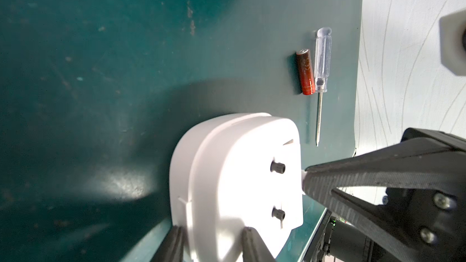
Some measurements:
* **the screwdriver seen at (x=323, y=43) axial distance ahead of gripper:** 19.5 centimeters
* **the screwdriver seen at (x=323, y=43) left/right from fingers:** right: 13.8 centimeters
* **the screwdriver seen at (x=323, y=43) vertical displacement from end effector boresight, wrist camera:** up: 7.5 centimeters
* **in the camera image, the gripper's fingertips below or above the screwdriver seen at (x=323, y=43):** below
